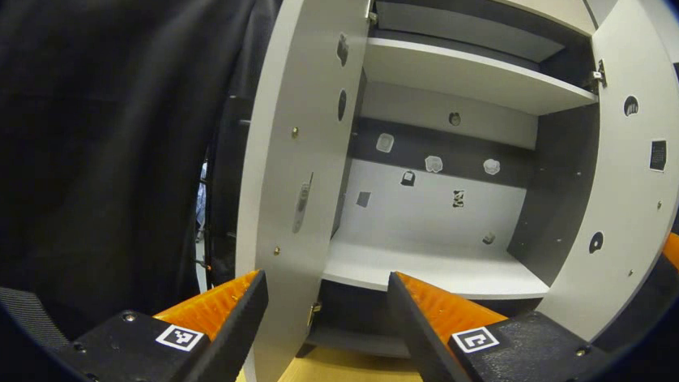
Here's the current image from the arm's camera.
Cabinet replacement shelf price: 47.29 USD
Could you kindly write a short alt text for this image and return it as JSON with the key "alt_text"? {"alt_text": "A gripper with orange parts in front of an open cabinet decorated with small stickers"}
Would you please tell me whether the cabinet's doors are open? Yes, the cabinet's doors are open.
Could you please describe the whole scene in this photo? An open cabinet with pale doors and shelves stands in view, with a variety of small stickers on its inner back panel and doors. Dark fabric hangs on the left side. In the foreground are two gripper fingers with orange parts and square black-and-white markers.
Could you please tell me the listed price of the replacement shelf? 47.29 USD
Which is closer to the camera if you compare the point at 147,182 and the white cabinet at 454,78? The white cabinet at 454,78
